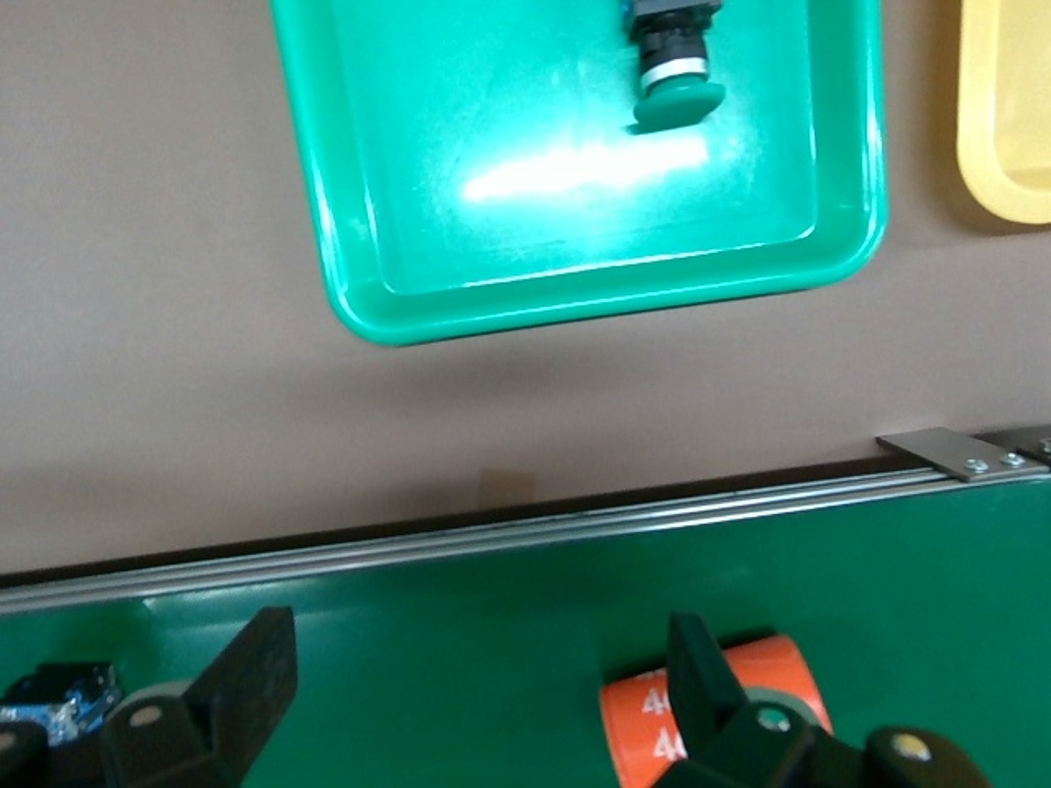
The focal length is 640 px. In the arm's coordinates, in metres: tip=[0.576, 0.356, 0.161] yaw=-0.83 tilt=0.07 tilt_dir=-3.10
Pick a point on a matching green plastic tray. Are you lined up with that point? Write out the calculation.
Matching green plastic tray: pixel (490, 196)
Where the gripper would land: (520, 457)
Offset right in the image ≈ -0.013 m
Offset up in the image ≈ 0.130 m
Image right, in the arm's axes = (cos(yaw), sin(yaw)) = (cos(-0.83), sin(-0.83)) = (0.675, -0.738)
Image up, in the arm's axes = (-sin(yaw), cos(yaw)) = (0.738, 0.675)
Move = offset right × image right + offset up × image up = -0.013 × (0.675, -0.738) + 0.130 × (0.738, 0.675) = (0.087, 0.097) m
Target = tip + move = (0.576, 0.356) + (0.087, 0.097) = (0.663, 0.453) m
Distance to move = √(0.087² + 0.097²) = 0.130 m
Lined up (within 0.02 m)? 0.130 ≥ 0.02, so no
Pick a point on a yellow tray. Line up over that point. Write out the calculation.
Yellow tray: pixel (1005, 58)
Where the gripper would land: (520, 457)
Offset right in the image ≈ 0.217 m
Offset up in the image ≈ 0.186 m
Image right, in the arm's axes = (cos(yaw), sin(yaw)) = (cos(-0.83), sin(-0.83)) = (0.675, -0.738)
Image up, in the arm's axes = (-sin(yaw), cos(yaw)) = (0.738, 0.675)
Move = offset right × image right + offset up × image up = 0.217 × (0.675, -0.738) + 0.186 × (0.738, 0.675) = (0.284, -0.035) m
Target = tip + move = (0.576, 0.356) + (0.284, -0.035) = (0.860, 0.321) m
Distance to move = √(0.284² + (-0.035)²) = 0.286 m
Lined up to begin with (within 0.02 m)? 0.286 ≥ 0.02, so no
